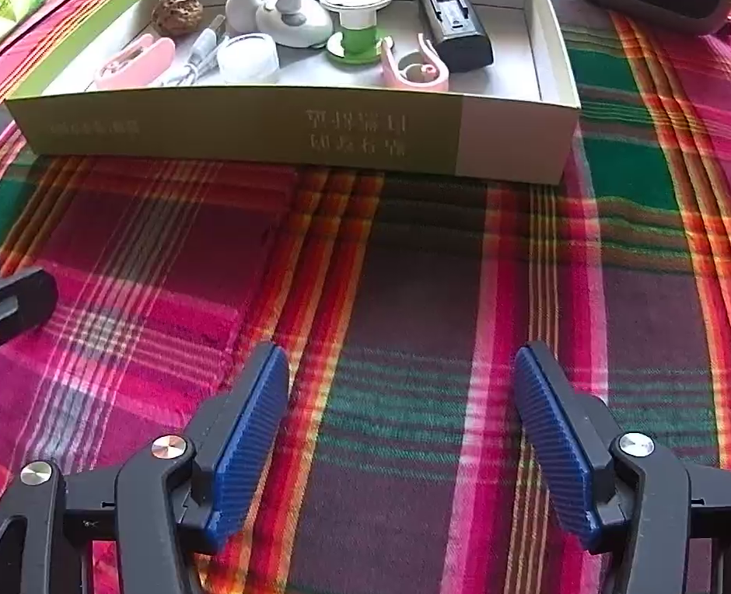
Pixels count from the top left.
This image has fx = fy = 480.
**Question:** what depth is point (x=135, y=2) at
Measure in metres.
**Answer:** Approx. 0.232m

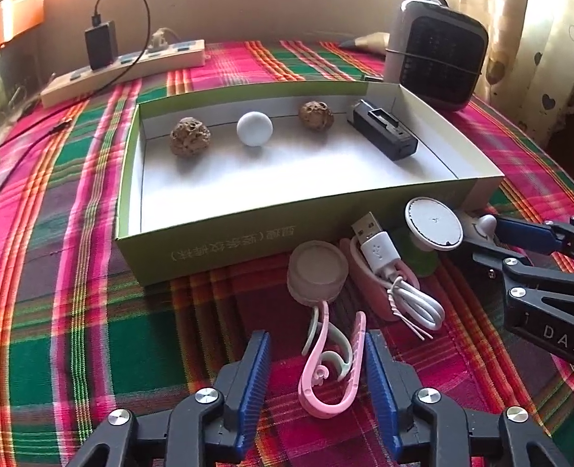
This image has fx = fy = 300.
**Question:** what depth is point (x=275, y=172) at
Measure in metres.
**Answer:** Approx. 0.201m

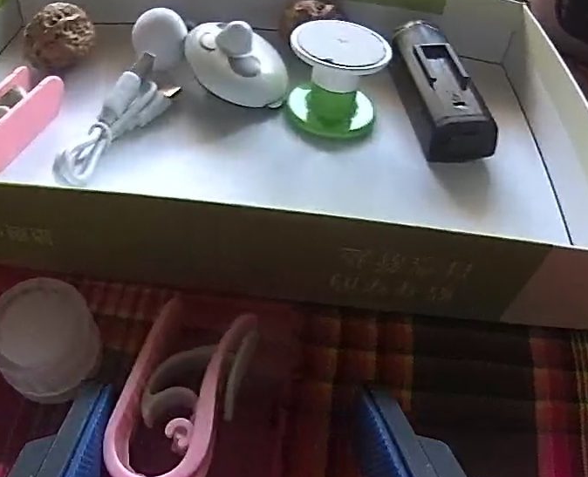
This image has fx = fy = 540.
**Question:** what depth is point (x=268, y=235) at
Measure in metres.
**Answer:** Approx. 0.122m

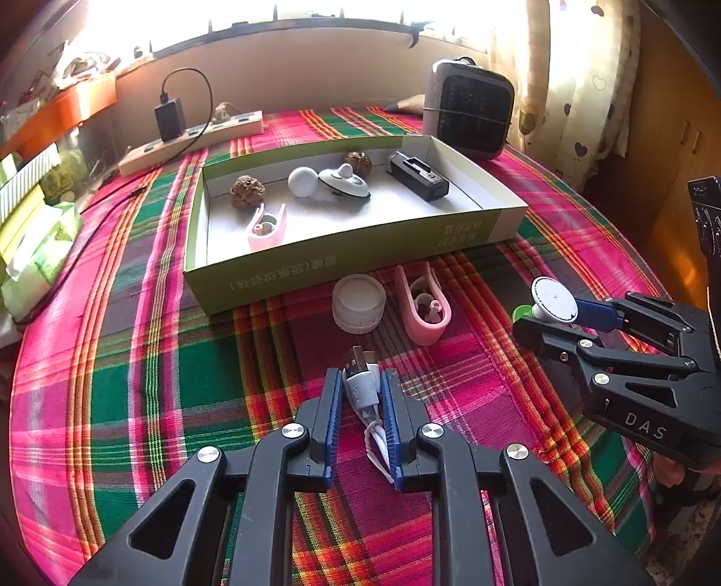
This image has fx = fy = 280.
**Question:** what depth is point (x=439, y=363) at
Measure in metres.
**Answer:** Approx. 0.138m

